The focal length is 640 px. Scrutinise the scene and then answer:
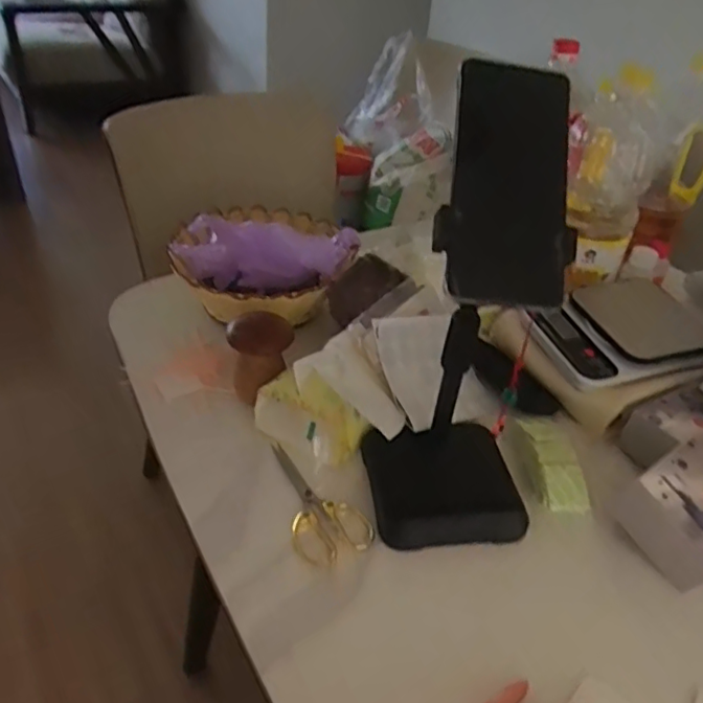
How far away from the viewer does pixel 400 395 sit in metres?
0.576

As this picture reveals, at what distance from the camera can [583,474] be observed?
21.16 inches

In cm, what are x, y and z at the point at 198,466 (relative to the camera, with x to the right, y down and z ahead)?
(-13.8, 10.3, 57.5)

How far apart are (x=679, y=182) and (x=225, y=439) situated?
2.027 ft

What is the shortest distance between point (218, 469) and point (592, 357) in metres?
0.376

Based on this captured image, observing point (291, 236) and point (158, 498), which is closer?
point (291, 236)

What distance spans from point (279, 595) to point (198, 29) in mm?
2076

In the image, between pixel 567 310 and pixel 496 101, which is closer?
pixel 496 101

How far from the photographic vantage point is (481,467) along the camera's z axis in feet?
1.973

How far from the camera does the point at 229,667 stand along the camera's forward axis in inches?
50.27

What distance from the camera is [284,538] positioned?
50.1cm

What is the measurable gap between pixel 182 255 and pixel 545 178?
418 mm

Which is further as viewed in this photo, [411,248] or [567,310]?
[411,248]

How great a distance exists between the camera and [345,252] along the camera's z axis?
0.712 metres

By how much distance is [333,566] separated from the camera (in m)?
0.480

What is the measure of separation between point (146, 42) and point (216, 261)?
176.3cm

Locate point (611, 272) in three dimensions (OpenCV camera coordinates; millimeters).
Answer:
(311, -95, 763)

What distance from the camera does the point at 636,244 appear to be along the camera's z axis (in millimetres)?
772

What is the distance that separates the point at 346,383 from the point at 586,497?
0.220 meters

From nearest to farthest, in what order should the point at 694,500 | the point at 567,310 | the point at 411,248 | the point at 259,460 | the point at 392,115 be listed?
the point at 694,500 < the point at 259,460 < the point at 567,310 < the point at 411,248 < the point at 392,115

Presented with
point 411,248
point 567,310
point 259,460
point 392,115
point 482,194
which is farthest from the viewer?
point 392,115

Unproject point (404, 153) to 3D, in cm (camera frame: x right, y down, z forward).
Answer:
(11.3, -42.2, 135.7)

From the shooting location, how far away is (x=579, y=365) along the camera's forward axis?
2.003ft
